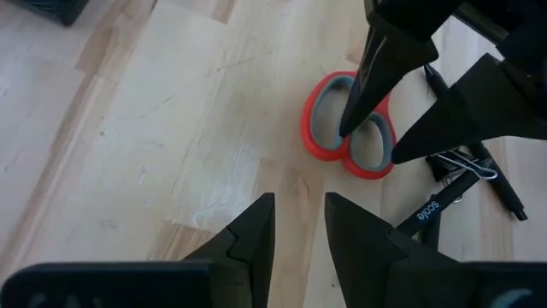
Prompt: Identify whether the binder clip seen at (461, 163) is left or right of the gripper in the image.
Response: Right.

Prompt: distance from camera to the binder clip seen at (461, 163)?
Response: 7.8 in.

